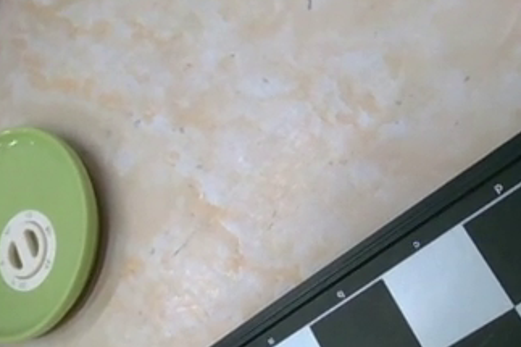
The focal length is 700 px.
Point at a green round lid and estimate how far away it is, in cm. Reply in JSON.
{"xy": [20, 212], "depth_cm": 37.4}
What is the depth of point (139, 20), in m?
0.36
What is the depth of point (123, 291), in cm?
35.0
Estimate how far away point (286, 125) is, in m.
0.32
